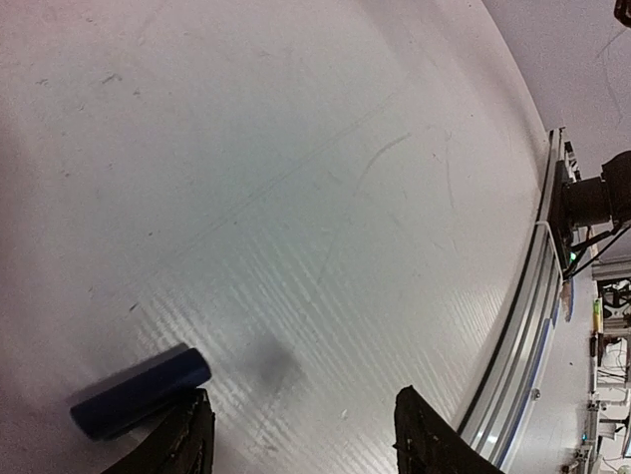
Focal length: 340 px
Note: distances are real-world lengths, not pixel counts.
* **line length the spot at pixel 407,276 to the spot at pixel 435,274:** 1.0 in.
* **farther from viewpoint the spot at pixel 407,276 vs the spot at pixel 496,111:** The spot at pixel 496,111.
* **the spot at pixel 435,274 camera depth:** 7.1 in.
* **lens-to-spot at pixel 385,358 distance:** 5.8 in.
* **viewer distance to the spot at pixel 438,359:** 6.8 in.
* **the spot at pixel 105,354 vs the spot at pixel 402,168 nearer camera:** The spot at pixel 105,354.
